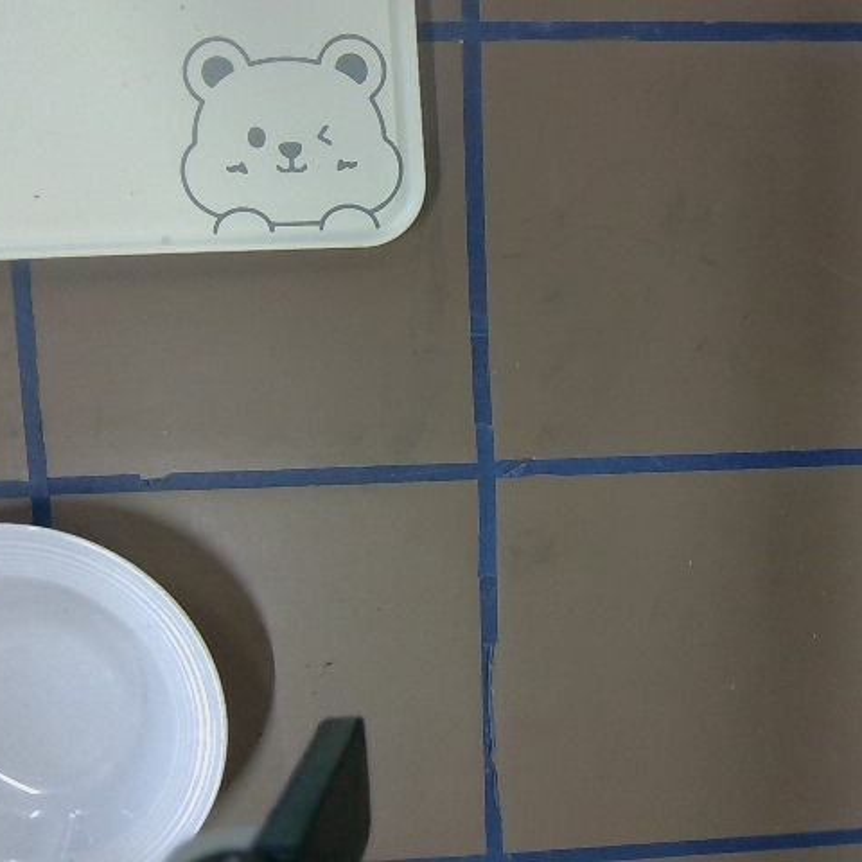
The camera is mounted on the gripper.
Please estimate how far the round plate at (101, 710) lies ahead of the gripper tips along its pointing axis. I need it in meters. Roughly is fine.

About 0.30 meters.

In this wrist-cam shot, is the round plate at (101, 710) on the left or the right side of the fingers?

Left.

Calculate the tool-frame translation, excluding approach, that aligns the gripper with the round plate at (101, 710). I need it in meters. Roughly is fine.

Left by 0.27 meters and down by 0.13 meters.

